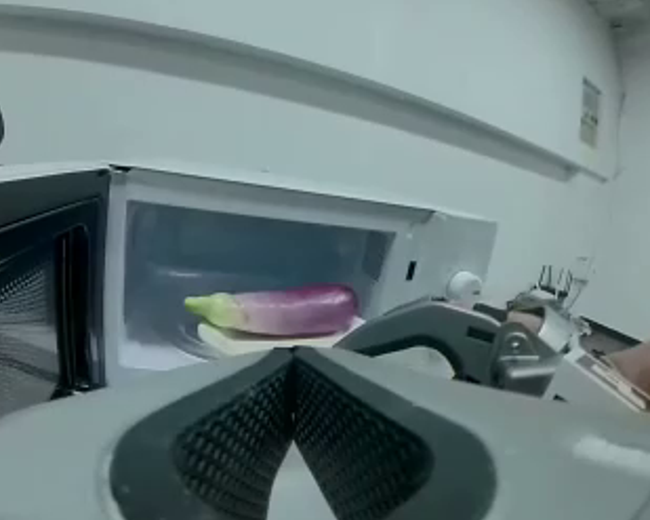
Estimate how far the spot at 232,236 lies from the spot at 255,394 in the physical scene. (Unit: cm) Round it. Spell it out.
fifty-one centimetres
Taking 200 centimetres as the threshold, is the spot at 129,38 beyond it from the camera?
no
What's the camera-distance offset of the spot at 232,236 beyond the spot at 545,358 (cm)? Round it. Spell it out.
forty-two centimetres
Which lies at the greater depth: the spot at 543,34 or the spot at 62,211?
the spot at 543,34
